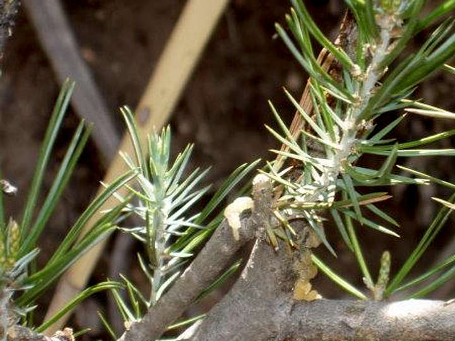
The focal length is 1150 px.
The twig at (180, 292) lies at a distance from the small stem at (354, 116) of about 7.0 cm.
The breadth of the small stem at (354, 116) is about 0.4 cm.
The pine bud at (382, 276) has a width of 0.3 cm.
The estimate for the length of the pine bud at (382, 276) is 1.3 cm.
